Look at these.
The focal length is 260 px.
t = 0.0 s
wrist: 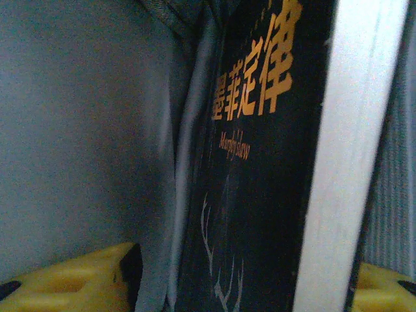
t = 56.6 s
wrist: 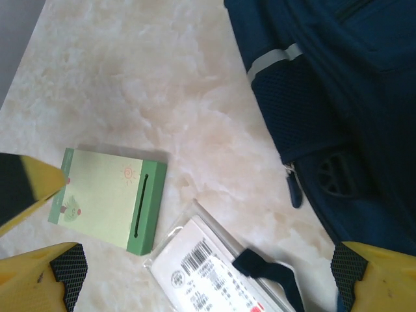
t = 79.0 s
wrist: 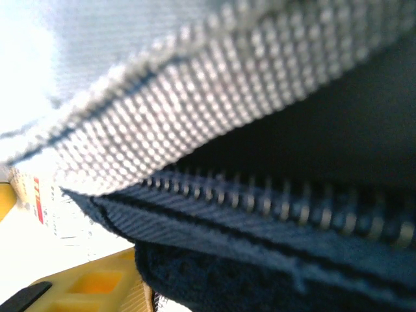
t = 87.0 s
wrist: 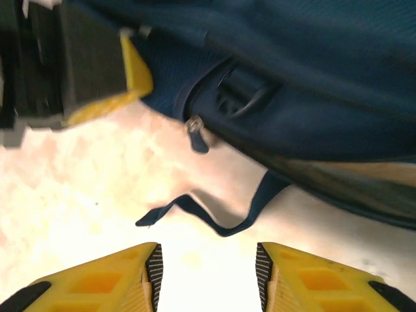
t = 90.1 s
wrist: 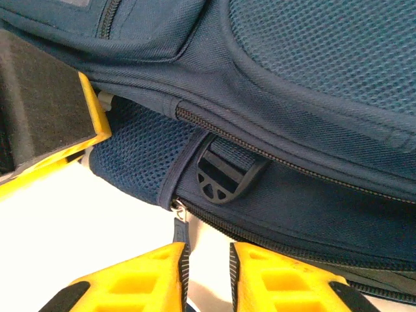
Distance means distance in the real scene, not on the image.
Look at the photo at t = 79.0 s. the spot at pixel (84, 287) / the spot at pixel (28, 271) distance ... 18.2 centimeters
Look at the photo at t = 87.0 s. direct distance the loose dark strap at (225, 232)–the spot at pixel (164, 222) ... 5.5 centimeters
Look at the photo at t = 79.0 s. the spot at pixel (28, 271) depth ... 20.1 centimeters
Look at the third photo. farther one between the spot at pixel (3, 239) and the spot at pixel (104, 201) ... the spot at pixel (3, 239)
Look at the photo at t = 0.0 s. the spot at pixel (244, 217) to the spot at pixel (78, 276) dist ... 4.9 centimeters
